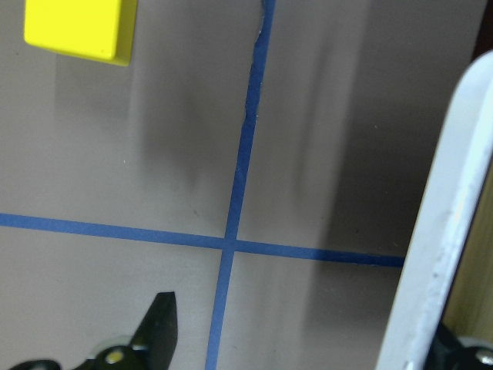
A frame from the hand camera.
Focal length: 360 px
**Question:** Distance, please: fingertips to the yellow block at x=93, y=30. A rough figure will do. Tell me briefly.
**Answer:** Approximately 6 inches.

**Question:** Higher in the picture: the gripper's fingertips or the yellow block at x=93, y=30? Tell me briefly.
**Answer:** In the picture, the yellow block at x=93, y=30 appears higher than the gripper's fingertips.

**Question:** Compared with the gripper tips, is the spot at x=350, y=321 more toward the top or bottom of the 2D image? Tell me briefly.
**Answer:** The spot at x=350, y=321 is nearer the bottom of the 2D image than the gripper tips.

